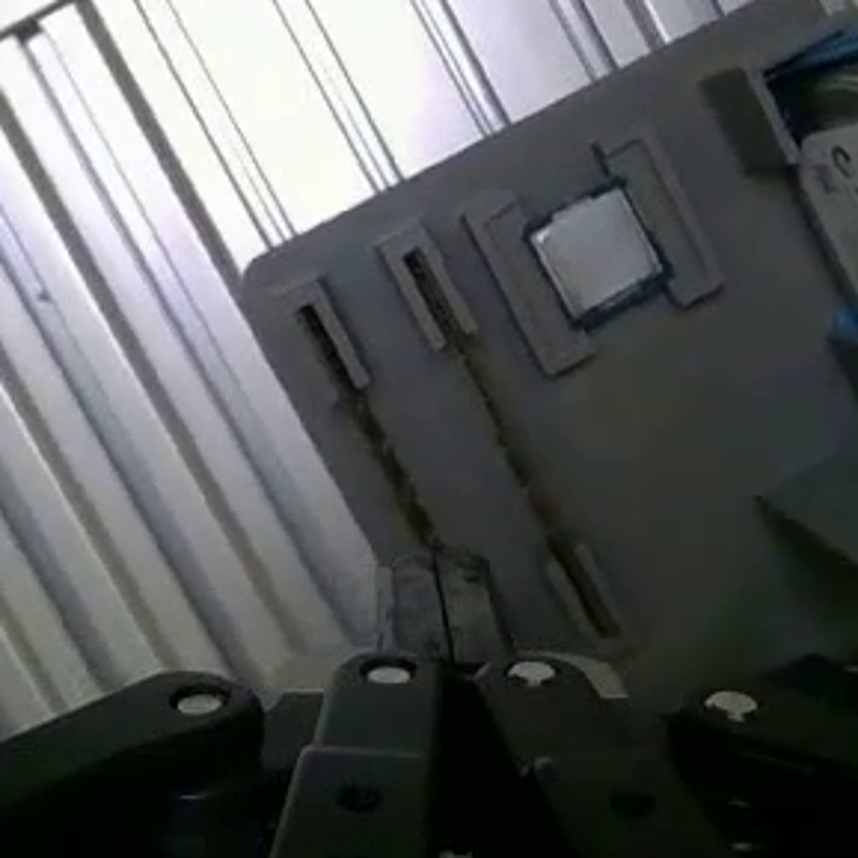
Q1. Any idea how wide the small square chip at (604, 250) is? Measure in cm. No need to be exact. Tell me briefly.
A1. I'd say 3 centimeters.

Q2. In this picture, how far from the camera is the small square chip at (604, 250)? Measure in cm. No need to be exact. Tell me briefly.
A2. Its depth is about 36 centimeters.

